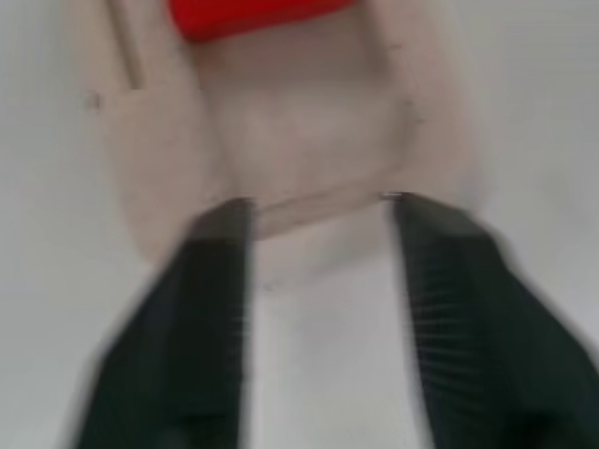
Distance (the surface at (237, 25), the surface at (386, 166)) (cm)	3.7
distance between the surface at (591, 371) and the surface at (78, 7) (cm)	10.1
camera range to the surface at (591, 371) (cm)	6.7
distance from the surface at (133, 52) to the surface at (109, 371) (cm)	6.4
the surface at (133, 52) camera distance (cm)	11.1
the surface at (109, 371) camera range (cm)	6.8
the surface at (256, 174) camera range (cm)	11.6
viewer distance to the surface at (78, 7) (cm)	11.2
